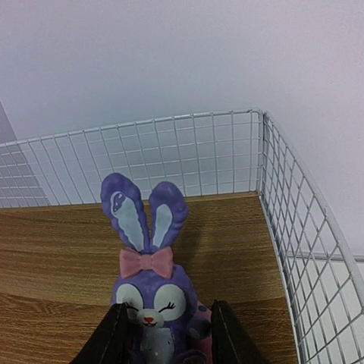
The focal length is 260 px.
Question: Left/right offset of the purple bunny located at (149, 281) with respect to the end effector (inches)? Answer in JSON. Use signs: + is right.
Answer: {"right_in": -0.3}

Question: Tell me the along-axis distance from the gripper's tips to the purple bunny located at (149, 281). Give it in inches. Answer in JSON.
Answer: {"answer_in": 0.4}

Question: Tell me the up/down offset of the purple bunny located at (149, 281) relative to the end effector's line of sight in the wrist image. Give it in inches. Answer in JSON. Positive means up.
Answer: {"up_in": 0.4}

